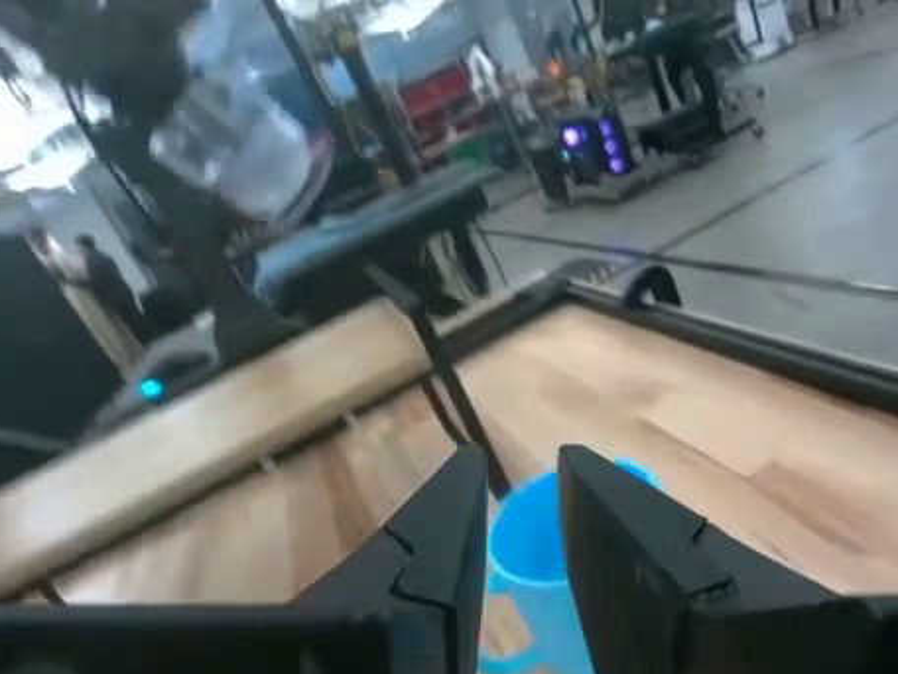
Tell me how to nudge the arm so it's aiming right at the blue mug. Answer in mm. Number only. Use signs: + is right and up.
[22, -143]

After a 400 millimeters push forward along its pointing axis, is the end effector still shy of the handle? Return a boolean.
False

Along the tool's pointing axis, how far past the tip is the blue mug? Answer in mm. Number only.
173

